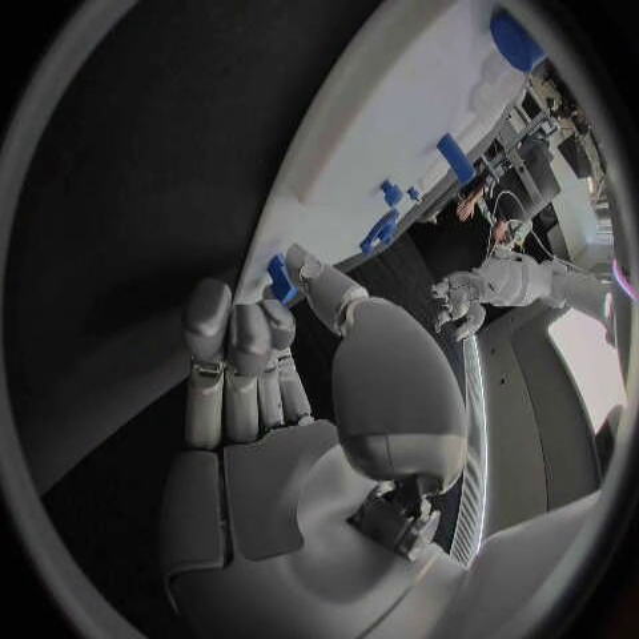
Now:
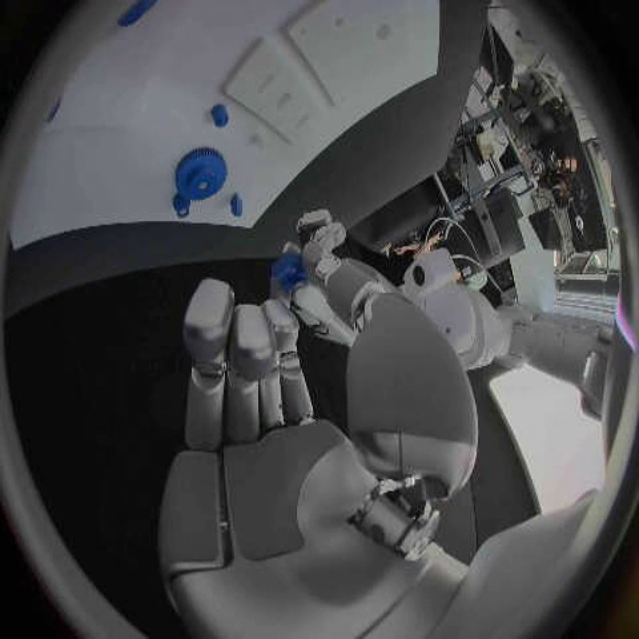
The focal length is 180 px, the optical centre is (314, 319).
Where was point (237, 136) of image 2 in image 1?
[407, 198]
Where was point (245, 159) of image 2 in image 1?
[401, 208]
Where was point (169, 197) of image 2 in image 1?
[359, 242]
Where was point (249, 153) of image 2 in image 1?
[405, 204]
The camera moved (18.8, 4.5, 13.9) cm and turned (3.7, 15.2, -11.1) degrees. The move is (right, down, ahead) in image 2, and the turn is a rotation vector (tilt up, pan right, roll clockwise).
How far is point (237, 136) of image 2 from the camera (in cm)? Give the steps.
Same point in image 1: (407, 198)
Lens distortion: too large to triangulate
Estimated depth ≈ 14.6 cm
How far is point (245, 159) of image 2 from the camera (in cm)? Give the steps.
Same point in image 1: (401, 208)
Lens distortion: too large to triangulate
Estimated depth ≈ 18.0 cm
